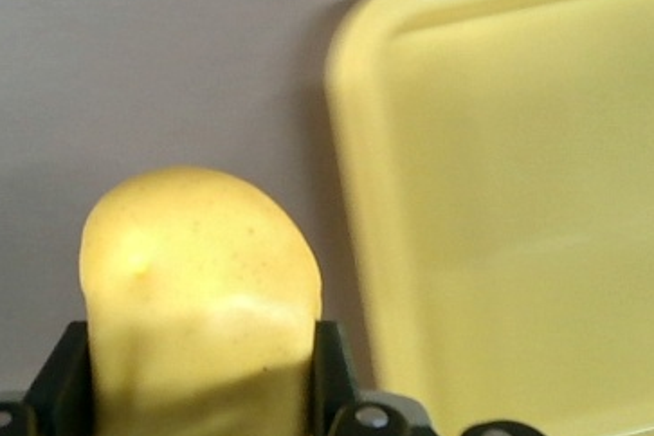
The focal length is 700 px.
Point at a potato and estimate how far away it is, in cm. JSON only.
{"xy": [202, 334], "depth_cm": 13.4}
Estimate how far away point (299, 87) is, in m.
0.29
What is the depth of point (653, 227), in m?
0.32
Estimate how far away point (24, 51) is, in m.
0.28
